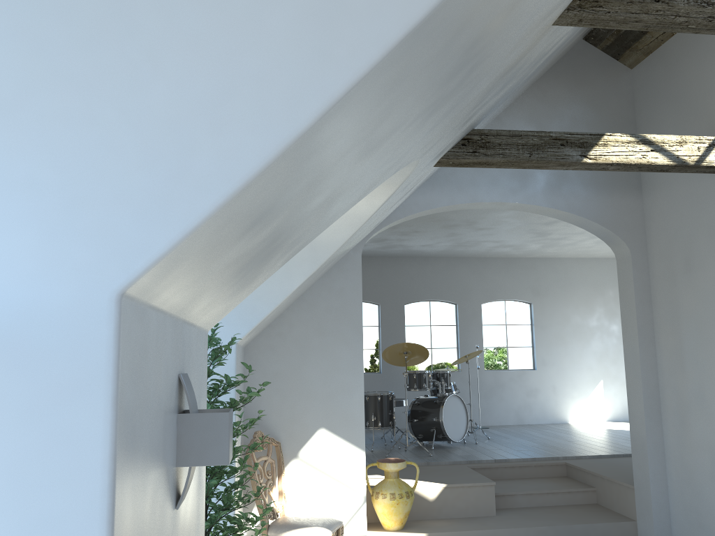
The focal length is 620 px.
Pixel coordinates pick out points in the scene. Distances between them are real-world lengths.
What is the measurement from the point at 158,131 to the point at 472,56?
3.31 ft

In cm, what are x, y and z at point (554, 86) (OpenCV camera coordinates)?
(191, -176, 600)

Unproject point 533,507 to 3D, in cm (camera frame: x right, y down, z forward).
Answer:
(181, 246, 636)

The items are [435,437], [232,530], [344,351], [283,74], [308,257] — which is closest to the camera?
[283,74]

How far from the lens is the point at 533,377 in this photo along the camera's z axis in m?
10.9

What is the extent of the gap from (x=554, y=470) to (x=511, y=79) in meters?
5.21

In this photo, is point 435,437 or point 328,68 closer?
point 328,68

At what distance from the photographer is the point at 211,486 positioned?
10.4 feet

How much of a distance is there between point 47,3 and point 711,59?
5.45 metres

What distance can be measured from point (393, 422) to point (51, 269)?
762cm

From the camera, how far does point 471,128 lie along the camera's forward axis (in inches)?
168

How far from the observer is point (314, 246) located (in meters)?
4.04

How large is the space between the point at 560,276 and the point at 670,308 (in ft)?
18.9

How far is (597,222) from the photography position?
585 centimetres

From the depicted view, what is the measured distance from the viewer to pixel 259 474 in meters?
4.76

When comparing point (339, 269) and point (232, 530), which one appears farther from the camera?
point (339, 269)

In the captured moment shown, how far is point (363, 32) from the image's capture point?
3.22 feet

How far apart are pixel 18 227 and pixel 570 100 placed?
5883 millimetres

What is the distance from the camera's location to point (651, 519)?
5530 mm

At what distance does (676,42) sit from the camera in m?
5.46

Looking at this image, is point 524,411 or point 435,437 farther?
point 524,411

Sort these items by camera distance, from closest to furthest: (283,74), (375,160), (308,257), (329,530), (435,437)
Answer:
1. (283,74)
2. (375,160)
3. (308,257)
4. (329,530)
5. (435,437)

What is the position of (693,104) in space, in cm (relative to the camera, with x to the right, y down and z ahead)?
(284, -139, 525)
